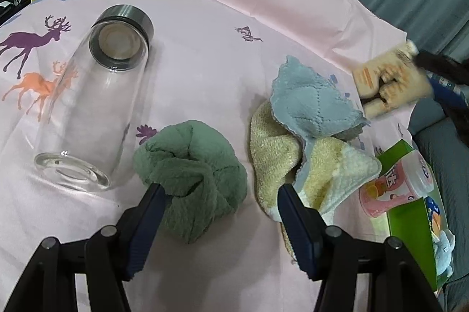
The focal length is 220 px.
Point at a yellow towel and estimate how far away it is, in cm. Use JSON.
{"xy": [275, 159], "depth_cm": 18.4}
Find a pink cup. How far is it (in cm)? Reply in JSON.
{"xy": [397, 181], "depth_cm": 21.0}
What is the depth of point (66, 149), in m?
0.139
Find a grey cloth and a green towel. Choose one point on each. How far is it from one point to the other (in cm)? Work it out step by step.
Grey cloth: pixel (311, 102), depth ≈ 18.9 cm
Green towel: pixel (194, 181), depth ≈ 13.4 cm
Difference in the image plane ≈ 11.3 cm
Depth difference = 18.9 - 13.4 = 5.5 cm
Total distance = √(difference in the image plane² + depth difference²) = √(11.3² + 5.5²) = 12.6 cm
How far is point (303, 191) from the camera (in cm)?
19.3
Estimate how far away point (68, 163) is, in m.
0.099
